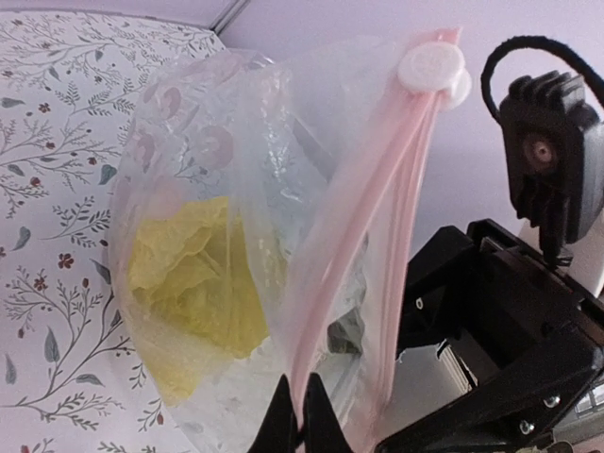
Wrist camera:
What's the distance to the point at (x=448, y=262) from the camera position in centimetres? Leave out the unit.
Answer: 13.2
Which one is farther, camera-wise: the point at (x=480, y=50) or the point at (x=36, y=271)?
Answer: point at (x=480, y=50)
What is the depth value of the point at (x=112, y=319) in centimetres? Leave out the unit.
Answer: 26.2
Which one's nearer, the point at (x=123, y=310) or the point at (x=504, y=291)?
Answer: point at (x=504, y=291)
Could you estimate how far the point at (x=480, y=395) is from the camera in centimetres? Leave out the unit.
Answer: 8.1
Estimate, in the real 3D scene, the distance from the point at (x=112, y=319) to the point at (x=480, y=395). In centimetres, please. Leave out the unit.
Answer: 29.9
